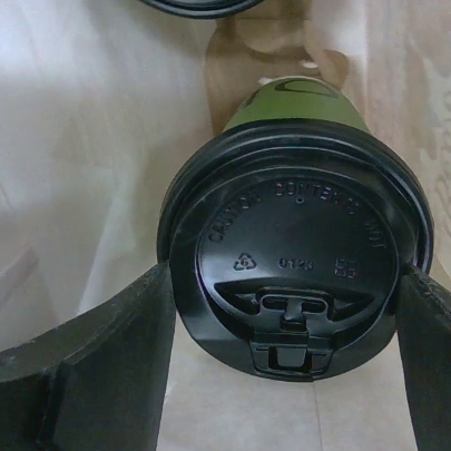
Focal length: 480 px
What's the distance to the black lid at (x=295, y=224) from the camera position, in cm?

13.9 cm

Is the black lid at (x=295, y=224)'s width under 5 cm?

no

